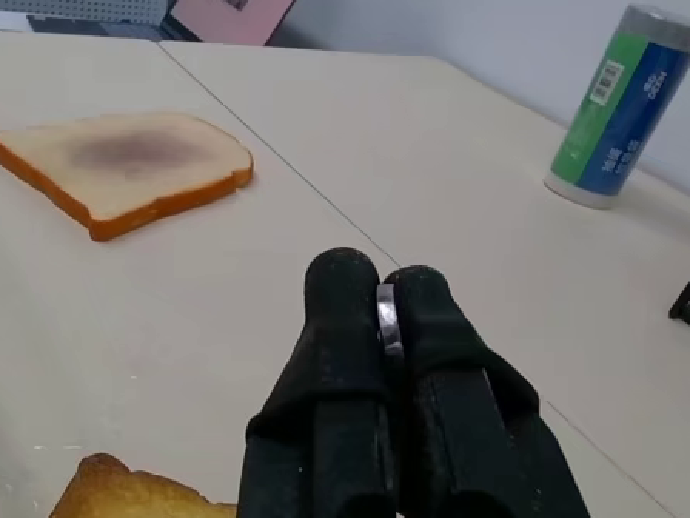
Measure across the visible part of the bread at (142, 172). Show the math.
Real span ≈ 12.6 cm
Edge pixels: (36, 187), (251, 157)
Span in the image = √((251 - 36)² + (187 - 157)²) = 217 px
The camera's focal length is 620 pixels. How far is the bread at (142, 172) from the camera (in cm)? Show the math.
Distance = focal length × real span / span in the image = 620 × 12.6 / 217 = 36.0 cm
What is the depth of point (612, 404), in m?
0.280
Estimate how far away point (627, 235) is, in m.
0.454
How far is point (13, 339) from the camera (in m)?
0.226
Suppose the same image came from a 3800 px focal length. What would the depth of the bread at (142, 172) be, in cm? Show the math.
Distance = focal length × real span / span in the image = 3800 × 12.6 / 217 = 220.6 cm
